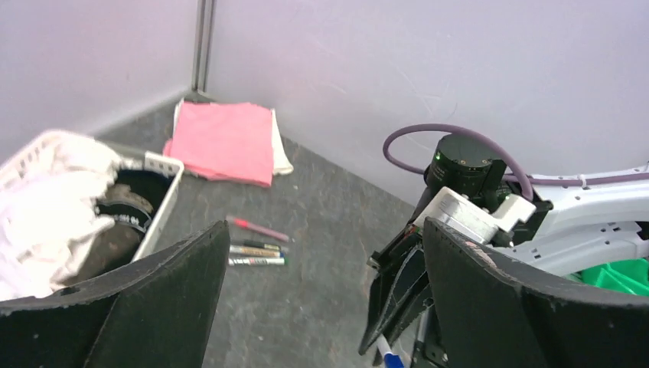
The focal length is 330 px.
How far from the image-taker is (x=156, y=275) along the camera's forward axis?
86 millimetres

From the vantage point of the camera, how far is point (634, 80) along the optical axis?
57.6cm

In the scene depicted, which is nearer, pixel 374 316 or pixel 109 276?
pixel 109 276

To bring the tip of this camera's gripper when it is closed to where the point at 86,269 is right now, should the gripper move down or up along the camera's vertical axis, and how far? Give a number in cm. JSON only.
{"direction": "down", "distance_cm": 7.9}

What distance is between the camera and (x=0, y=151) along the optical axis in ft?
1.707

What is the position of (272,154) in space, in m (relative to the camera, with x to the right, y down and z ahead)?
(-0.127, -0.068, 0.732)

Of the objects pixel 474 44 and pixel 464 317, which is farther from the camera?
pixel 474 44

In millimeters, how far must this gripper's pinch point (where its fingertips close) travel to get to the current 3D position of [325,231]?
517

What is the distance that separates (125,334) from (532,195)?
0.396m

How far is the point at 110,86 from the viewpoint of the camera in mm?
649

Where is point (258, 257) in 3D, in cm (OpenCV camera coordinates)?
(-12.1, 12.4, 56.2)

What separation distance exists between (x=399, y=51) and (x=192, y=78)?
0.540 metres

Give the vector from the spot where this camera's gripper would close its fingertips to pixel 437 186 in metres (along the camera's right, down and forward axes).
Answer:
(0.115, -0.017, 0.198)

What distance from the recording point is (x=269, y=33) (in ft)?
2.499

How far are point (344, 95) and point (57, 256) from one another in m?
0.605

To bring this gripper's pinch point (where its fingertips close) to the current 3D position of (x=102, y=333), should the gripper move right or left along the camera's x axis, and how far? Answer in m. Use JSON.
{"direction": "left", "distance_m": 0.043}

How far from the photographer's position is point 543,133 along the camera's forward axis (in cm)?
67.1

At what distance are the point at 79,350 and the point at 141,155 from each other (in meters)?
0.548

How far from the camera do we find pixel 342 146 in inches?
33.51

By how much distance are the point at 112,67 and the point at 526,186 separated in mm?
727

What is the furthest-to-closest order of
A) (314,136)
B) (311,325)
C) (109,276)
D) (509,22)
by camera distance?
(314,136)
(509,22)
(311,325)
(109,276)

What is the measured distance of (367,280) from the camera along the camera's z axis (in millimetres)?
611

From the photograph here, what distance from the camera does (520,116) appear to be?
0.670 meters

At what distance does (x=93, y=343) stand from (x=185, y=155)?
0.631 meters

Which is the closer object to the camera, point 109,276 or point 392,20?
point 109,276

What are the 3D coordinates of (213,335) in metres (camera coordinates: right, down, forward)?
(-0.161, 0.207, 0.455)

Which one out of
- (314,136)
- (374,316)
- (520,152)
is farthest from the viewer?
(314,136)
